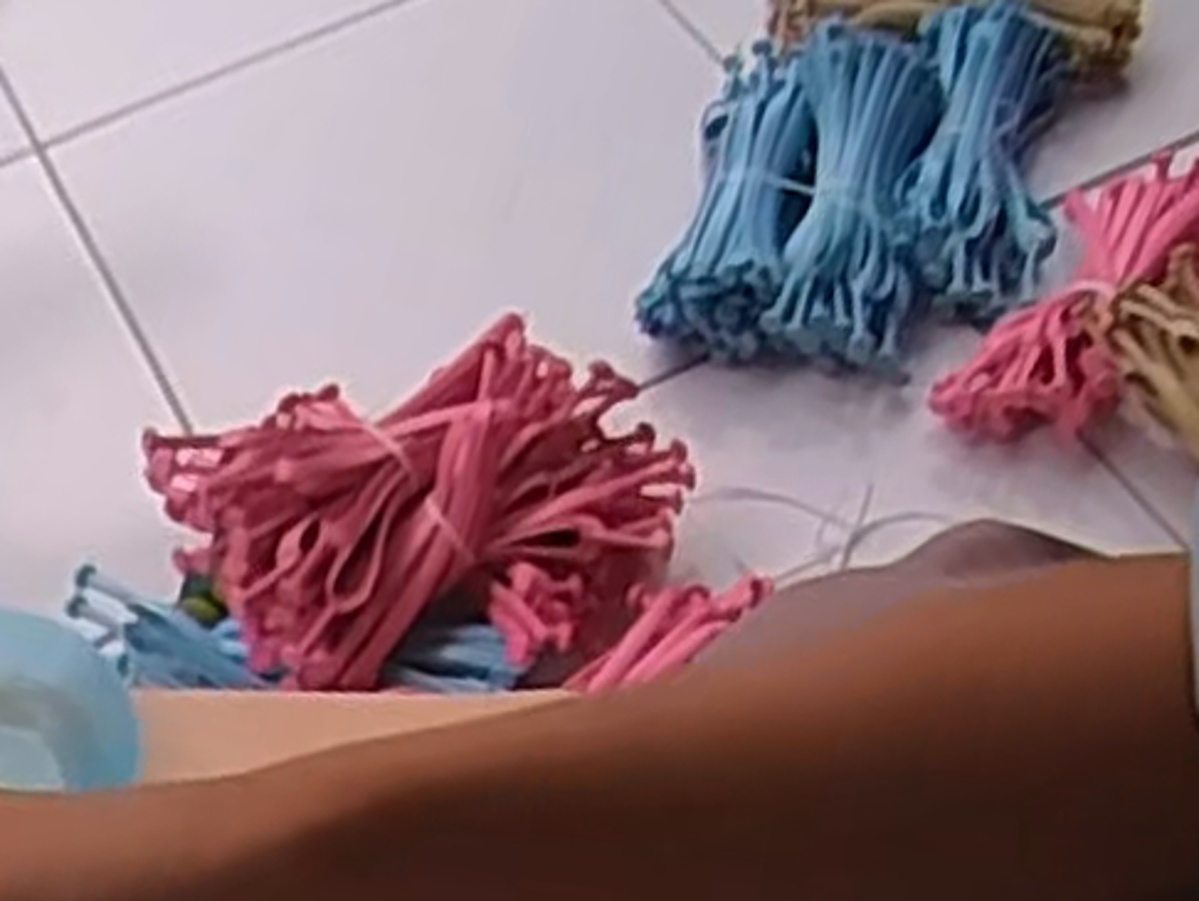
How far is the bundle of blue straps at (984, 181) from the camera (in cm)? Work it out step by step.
Edge pixels: (996, 0), (971, 323)
True size ≈ 18.0 cm
Size in the image = √((996 − 971)² + (323 − 0)²) = 324 px
Focal length ≈ 1880 px
Distance from the camera = focal length × true size ÷ size in the image = 1880 × 18.0 ÷ 324 = 104.4 cm
